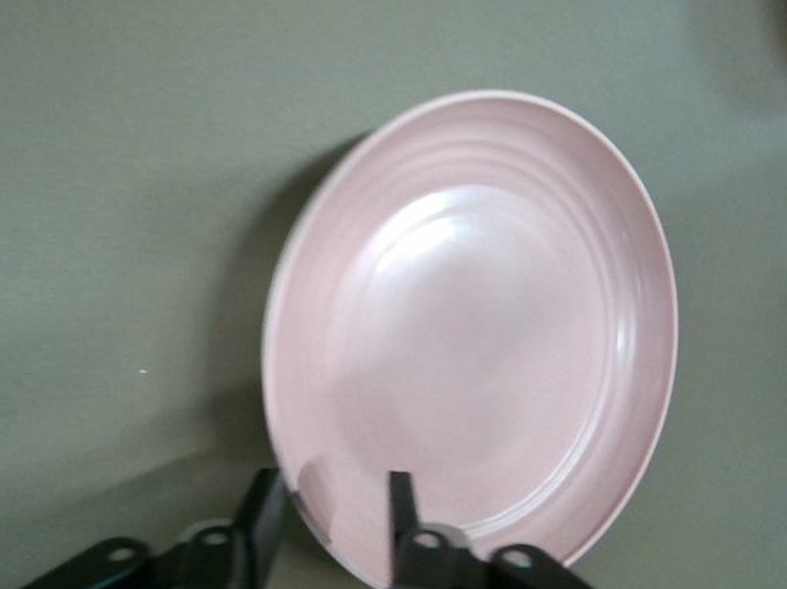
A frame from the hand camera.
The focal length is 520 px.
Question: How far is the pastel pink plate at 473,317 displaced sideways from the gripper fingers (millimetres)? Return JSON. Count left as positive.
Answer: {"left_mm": -55}

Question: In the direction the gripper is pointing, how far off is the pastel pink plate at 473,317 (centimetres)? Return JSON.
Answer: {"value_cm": 6.0}

